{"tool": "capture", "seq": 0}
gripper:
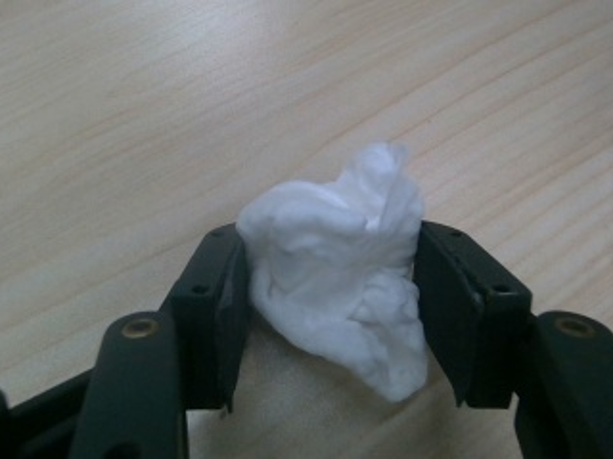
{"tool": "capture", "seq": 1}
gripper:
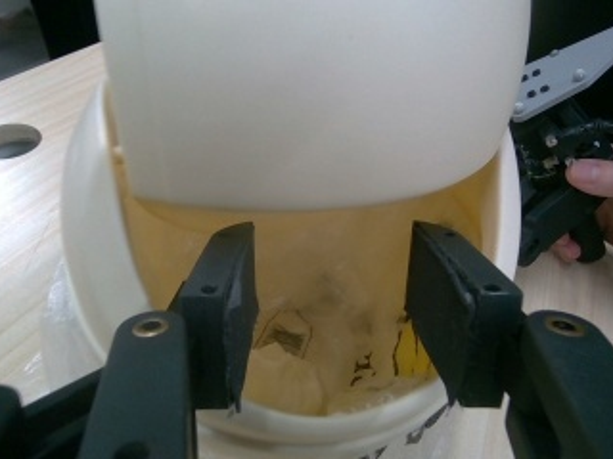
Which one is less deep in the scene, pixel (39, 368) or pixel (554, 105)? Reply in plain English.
Between pixel (39, 368) and pixel (554, 105), the one more in the foreground is pixel (39, 368).

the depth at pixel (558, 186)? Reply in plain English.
The z-distance from the camera to pixel (558, 186) is 27 centimeters.

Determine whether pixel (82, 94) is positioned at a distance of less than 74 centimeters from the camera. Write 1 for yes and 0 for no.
1

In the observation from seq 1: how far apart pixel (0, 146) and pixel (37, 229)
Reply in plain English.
Pixel (0, 146) and pixel (37, 229) sit about 11 centimeters from each other.

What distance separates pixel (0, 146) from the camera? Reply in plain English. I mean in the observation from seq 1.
The estimated depth of pixel (0, 146) from the camera is 34 centimeters.

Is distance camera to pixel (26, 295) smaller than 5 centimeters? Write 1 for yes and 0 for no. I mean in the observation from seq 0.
0

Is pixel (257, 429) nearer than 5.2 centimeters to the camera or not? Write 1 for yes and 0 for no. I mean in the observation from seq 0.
0

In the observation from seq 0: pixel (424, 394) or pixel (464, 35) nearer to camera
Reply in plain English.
Of pixel (424, 394) and pixel (464, 35), the shallower in depth is pixel (424, 394).

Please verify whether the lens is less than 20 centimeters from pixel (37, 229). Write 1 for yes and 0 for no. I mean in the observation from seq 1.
0

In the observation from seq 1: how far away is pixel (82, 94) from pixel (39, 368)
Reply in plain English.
Measured in 3D, the distance from pixel (39, 368) to pixel (82, 94) is 29 centimeters.

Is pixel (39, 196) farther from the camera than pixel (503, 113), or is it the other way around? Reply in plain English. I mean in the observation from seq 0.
Measured from the camera, the farther of pixel (39, 196) and pixel (503, 113) is pixel (503, 113).

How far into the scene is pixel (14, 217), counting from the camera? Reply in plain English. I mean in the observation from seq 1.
Measured from the camera, pixel (14, 217) is 29 centimeters away.

